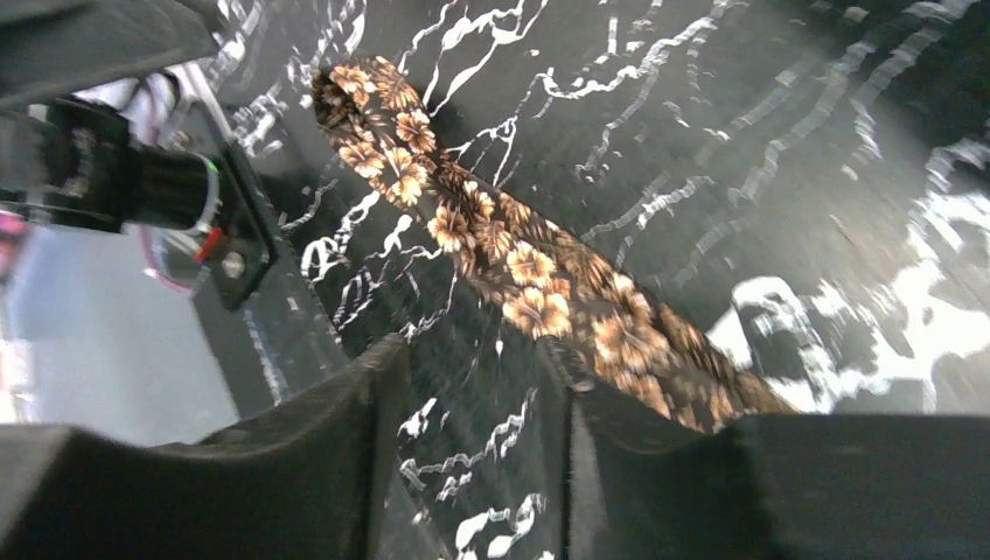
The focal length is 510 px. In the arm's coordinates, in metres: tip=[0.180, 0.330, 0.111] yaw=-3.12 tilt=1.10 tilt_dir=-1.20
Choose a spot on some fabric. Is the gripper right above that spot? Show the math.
Fabric: pixel (565, 298)
Going straight down, the gripper lands at: (584, 343)
Offset right in the image ≈ -0.010 m
Offset up in the image ≈ 0.020 m
Image right, in the arm's axes = (cos(yaw), sin(yaw)) = (cos(-3.12), sin(-3.12)) = (-1.000, -0.022)
Image up, in the arm's axes = (-sin(yaw), cos(yaw)) = (0.022, -1.000)
Move = offset right · image right + offset up · image up = -0.010 · (-1.000, -0.022) + 0.020 · (0.022, -1.000) = (0.010, -0.020) m
New position = tip + move = (0.180, 0.330) + (0.010, -0.020) = (0.190, 0.310) m
Length of the move = √(0.010² + (-0.020)²) = 0.022 m
Lined up (within 0.02 m)? 0.022 ≥ 0.02, so no
